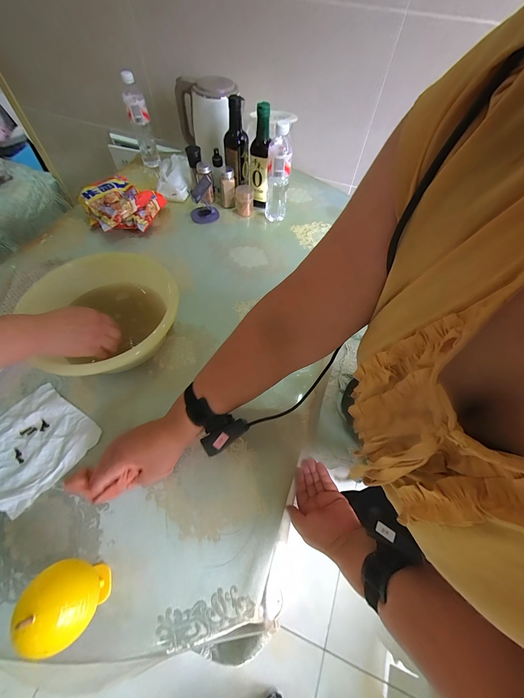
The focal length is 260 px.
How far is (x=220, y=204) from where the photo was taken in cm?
88.0

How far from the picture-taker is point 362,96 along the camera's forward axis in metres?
0.910

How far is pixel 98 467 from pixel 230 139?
2.860ft

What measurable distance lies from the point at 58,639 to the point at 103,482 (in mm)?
164

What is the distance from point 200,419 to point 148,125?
1.071 m

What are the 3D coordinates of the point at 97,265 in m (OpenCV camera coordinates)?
(-0.351, -0.178, 0.566)

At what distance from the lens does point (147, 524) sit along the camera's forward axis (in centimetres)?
41.4

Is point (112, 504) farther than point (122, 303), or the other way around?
point (122, 303)

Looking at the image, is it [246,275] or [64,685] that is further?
[246,275]

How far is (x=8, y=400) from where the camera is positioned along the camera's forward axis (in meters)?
0.515

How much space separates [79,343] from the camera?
431mm

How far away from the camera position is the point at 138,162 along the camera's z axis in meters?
0.968

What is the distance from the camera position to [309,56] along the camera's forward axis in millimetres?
781

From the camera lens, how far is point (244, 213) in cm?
84.4

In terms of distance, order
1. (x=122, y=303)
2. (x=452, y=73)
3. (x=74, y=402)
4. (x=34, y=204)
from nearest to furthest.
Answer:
(x=452, y=73) < (x=74, y=402) < (x=122, y=303) < (x=34, y=204)

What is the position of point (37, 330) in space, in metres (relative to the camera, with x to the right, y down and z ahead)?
(-0.325, -0.027, 0.384)

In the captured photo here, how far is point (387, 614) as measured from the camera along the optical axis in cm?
29.5

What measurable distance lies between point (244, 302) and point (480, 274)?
0.540m

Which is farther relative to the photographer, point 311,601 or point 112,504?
point 311,601

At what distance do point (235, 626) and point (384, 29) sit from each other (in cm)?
143.1

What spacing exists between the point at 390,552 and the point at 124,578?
0.368 m

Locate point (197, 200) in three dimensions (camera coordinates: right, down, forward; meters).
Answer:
(-0.192, -0.442, 0.788)

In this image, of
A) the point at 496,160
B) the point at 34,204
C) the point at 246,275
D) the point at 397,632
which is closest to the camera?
the point at 496,160
